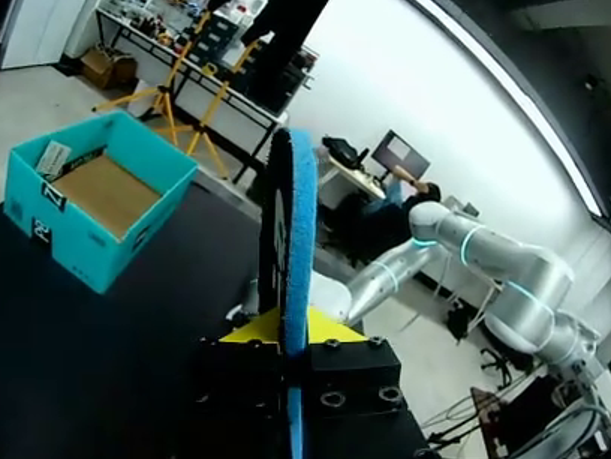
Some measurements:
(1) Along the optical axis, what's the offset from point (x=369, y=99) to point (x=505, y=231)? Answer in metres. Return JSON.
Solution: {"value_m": 0.61}
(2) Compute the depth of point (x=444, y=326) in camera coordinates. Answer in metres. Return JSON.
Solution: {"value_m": 3.34}
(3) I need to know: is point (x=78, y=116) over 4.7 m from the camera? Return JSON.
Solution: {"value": false}
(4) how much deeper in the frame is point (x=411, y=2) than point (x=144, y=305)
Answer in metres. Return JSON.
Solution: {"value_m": 1.87}
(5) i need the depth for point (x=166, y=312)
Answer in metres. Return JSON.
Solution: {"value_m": 0.58}
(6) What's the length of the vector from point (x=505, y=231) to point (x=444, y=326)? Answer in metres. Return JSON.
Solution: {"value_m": 1.45}
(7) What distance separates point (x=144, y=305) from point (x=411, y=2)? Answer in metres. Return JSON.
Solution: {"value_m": 3.33}
